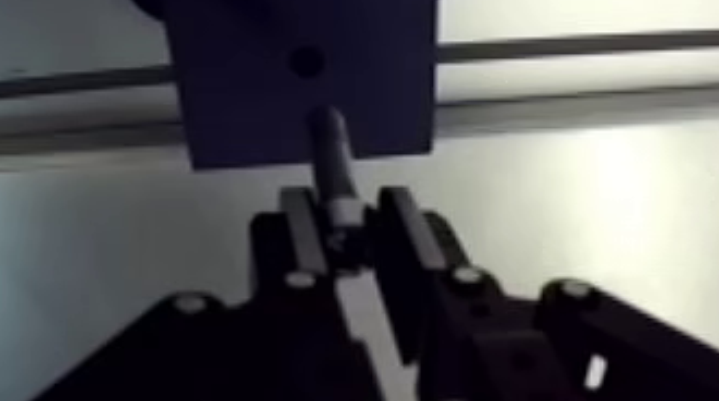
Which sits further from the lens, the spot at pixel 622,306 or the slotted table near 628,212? the slotted table near 628,212
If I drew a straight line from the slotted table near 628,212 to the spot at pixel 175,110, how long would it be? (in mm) about 210 millimetres
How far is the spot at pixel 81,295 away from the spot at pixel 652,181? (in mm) about 273 millimetres
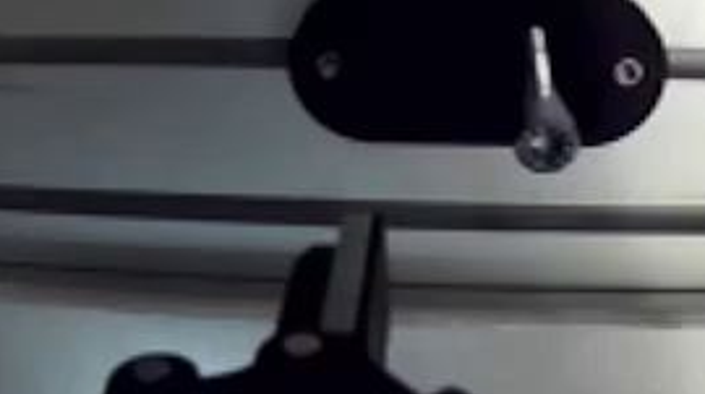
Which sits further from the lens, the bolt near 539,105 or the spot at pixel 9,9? the spot at pixel 9,9
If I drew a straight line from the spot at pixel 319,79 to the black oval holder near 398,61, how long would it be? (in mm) about 23 millimetres
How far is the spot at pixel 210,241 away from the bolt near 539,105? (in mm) about 123 millimetres
